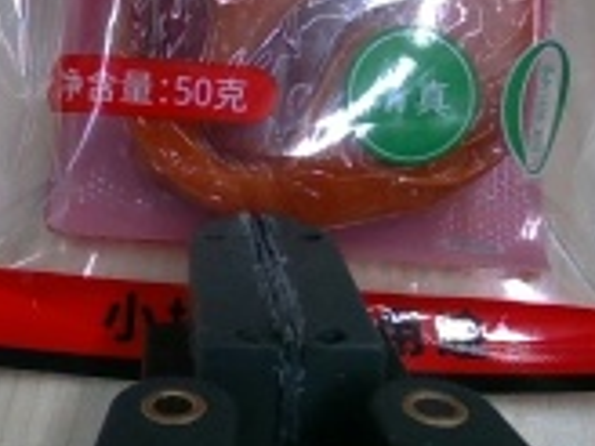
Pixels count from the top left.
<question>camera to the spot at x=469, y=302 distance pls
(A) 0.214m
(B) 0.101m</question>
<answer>B</answer>
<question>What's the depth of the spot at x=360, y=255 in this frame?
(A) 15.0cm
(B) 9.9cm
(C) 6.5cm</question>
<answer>B</answer>
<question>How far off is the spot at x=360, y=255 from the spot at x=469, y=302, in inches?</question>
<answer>0.6in</answer>
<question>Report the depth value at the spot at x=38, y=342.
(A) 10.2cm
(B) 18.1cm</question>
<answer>A</answer>
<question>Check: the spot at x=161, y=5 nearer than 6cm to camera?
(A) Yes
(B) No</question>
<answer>B</answer>
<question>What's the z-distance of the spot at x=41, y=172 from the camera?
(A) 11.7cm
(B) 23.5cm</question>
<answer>A</answer>
